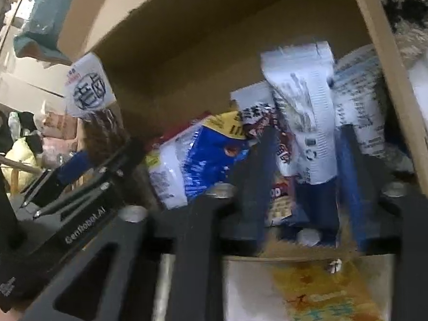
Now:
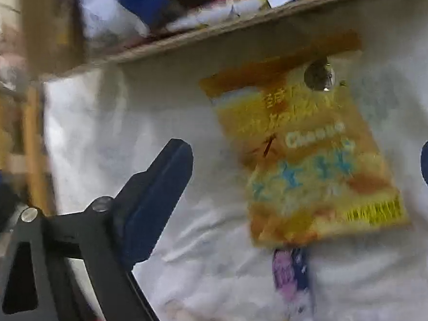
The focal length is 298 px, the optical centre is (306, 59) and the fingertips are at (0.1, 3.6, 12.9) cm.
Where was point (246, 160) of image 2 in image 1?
[287, 303]
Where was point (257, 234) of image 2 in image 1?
out of view
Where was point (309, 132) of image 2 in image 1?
[325, 294]
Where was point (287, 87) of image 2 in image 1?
[311, 268]
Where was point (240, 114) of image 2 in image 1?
[282, 278]
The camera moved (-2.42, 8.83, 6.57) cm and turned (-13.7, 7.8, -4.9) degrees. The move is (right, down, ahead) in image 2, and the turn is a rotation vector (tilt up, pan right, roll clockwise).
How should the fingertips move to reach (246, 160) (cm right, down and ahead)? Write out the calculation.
In image 1: (287, 303)
Lens distortion: too large to triangulate
Depth ≈ 13.6 cm
Right of the camera ≈ -2.9 cm
Down from the camera ≈ 4.9 cm
From the fingertips = (right, down, depth) - fingertips = (-2.9, 4.9, 13.6) - (0.1, 3.6, 12.9) = (-3.0, 1.3, 0.7) cm
Between the fingers? maybe
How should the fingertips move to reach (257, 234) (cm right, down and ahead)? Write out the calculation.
In image 1: out of view, so can't triangulate
Depth ≈ 13.8 cm
Right of the camera ≈ -2.6 cm
Down from the camera ≈ 9.4 cm
From the fingertips = (right, down, depth) - fingertips = (-2.6, 9.4, 13.8) - (0.1, 3.6, 12.9) = (-2.7, 5.8, 0.9) cm
Between the fingers? no
